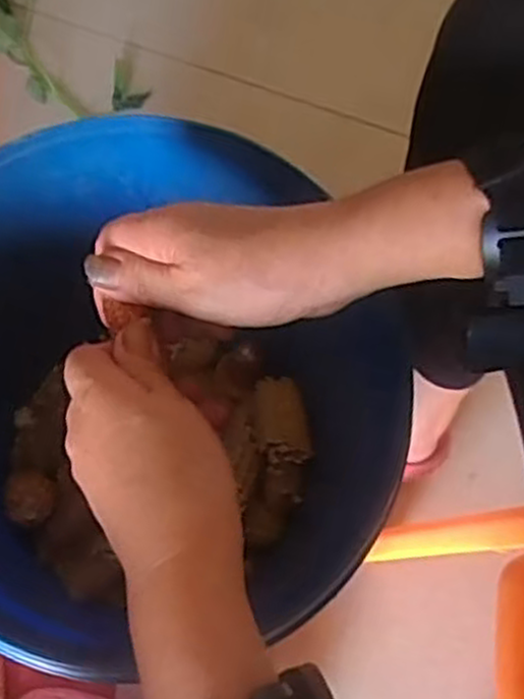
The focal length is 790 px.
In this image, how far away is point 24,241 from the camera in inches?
21.14

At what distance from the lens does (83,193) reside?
0.52 meters

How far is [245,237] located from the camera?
34.9cm

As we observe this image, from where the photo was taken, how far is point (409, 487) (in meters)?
0.82

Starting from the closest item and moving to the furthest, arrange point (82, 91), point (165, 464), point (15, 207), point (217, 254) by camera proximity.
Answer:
1. point (165, 464)
2. point (217, 254)
3. point (15, 207)
4. point (82, 91)

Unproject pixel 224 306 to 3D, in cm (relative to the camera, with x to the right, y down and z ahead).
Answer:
(-1.7, -1.9, 35.6)

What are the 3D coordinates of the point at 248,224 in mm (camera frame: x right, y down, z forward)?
(-7, -54, 353)

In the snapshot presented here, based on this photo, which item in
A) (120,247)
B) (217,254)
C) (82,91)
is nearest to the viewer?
(217,254)

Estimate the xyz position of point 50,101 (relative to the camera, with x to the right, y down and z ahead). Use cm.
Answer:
(-24.0, -27.9, 90.3)

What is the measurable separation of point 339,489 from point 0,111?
2.019 feet

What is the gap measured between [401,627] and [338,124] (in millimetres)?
560

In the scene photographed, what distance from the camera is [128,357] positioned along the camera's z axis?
0.36 m

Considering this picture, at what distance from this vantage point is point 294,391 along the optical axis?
66.9 cm

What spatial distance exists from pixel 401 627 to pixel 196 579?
537mm

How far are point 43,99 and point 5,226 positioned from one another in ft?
1.49

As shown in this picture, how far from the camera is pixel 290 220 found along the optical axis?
35.3cm

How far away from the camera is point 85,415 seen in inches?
13.18

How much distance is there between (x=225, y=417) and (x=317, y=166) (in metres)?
0.40

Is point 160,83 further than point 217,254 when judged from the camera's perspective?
Yes

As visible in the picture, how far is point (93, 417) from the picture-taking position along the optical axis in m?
0.33

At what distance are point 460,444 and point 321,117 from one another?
40.8 centimetres

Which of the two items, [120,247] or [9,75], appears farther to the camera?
[9,75]

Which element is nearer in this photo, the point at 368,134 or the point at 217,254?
the point at 217,254
